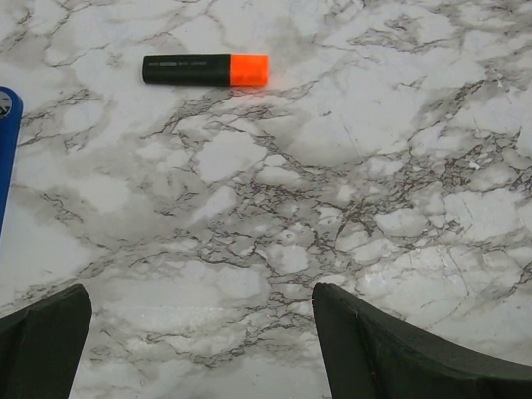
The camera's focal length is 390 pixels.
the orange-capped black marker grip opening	2.4 cm
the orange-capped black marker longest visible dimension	10.4 cm
